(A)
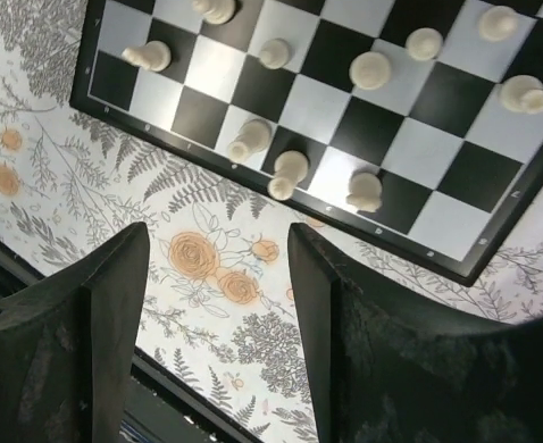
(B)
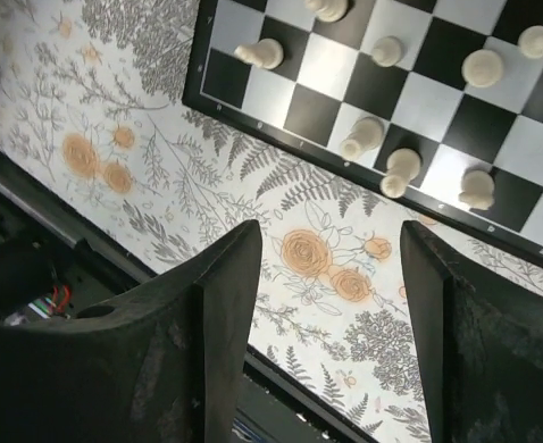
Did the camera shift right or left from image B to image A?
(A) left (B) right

(B)

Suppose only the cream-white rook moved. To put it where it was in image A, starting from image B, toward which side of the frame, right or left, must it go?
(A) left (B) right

(A)

